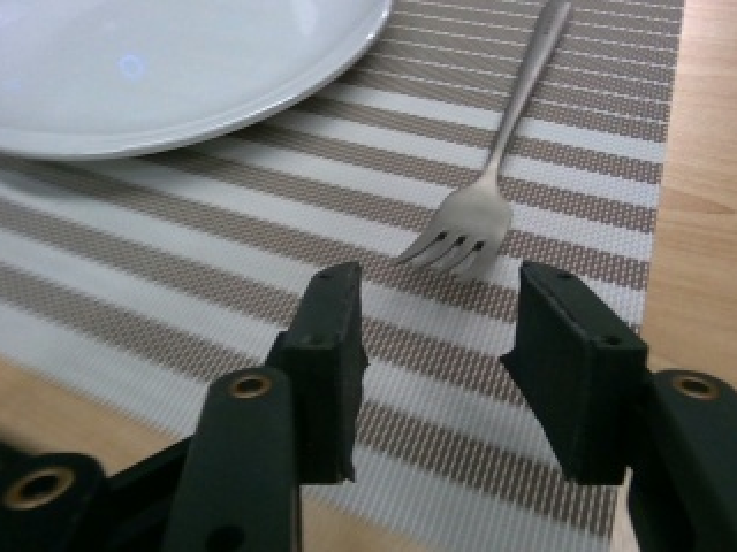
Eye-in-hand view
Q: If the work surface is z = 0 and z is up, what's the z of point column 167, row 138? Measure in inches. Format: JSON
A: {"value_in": 0.7}
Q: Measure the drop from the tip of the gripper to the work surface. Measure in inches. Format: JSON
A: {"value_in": 1.1}
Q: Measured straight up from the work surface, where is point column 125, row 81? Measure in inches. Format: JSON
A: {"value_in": 0.0}
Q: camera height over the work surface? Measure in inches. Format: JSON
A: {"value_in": 4.8}
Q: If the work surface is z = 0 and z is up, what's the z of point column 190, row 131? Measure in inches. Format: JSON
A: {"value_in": 0.7}
